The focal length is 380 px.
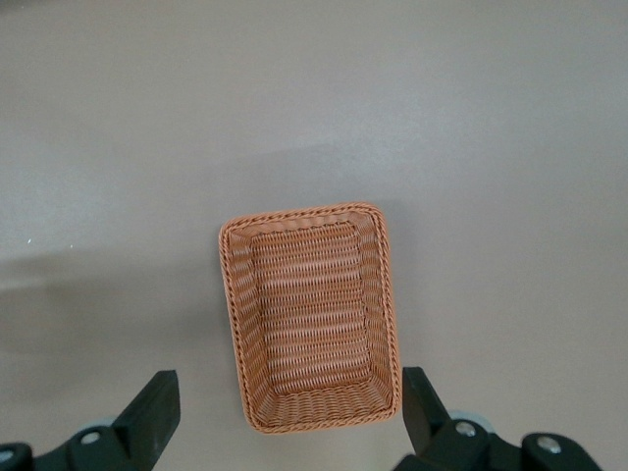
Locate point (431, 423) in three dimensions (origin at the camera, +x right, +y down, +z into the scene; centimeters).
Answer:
(3.4, 5.6, 11.3)

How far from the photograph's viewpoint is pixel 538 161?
1.922 feet

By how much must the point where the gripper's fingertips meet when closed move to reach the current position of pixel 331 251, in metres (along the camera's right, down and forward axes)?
(0.034, -0.037, 0.438)

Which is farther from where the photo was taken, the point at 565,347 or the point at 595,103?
the point at 565,347

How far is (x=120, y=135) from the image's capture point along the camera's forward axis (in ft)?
1.917

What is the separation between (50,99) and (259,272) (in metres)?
0.417

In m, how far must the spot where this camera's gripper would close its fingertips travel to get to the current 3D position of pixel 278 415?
0.501

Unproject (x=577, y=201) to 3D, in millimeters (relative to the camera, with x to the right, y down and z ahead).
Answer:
(411, -56, 593)

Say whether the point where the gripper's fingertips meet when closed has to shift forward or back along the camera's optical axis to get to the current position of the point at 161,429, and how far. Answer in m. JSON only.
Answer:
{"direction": "back", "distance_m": 0.032}

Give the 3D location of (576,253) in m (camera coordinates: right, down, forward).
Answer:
(0.417, 0.027, 0.603)

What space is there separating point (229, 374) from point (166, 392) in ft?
1.742

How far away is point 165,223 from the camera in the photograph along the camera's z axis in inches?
23.66

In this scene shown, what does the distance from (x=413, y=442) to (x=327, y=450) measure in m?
0.589

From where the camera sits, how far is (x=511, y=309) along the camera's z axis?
0.615 metres

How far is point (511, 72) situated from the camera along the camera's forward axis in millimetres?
569

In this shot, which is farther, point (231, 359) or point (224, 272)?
point (231, 359)

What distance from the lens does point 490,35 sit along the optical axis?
56.3cm

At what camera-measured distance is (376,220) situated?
0.539 meters

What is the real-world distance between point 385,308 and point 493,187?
0.839 ft

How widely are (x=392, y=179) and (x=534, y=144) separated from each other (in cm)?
22.4

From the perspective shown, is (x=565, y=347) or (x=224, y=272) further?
(x=565, y=347)

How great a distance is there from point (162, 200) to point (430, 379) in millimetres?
524

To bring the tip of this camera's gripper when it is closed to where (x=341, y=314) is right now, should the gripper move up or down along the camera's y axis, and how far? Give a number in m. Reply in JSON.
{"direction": "down", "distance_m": 0.065}

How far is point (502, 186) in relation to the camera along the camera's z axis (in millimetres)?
591

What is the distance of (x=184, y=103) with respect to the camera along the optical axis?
1.897ft
